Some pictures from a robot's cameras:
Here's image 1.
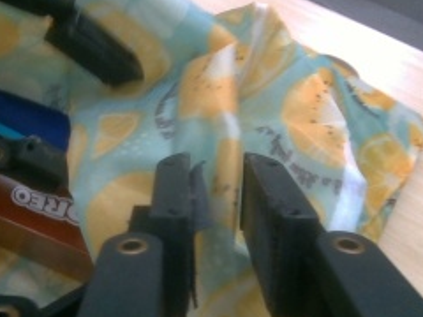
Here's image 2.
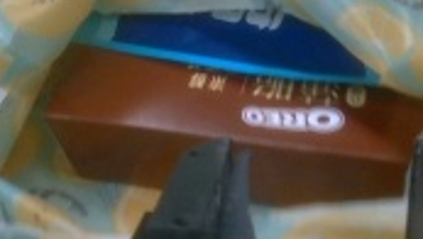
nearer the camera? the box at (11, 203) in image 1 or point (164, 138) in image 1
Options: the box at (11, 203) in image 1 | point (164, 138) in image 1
point (164, 138) in image 1
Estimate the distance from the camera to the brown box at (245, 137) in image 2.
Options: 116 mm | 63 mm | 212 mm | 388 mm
212 mm
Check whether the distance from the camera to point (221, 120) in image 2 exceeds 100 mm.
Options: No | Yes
Yes
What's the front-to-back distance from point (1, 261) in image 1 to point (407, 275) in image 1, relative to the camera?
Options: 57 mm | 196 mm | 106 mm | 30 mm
30 mm
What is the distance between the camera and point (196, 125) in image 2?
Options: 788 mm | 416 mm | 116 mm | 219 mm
219 mm
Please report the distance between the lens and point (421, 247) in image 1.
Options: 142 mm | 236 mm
236 mm
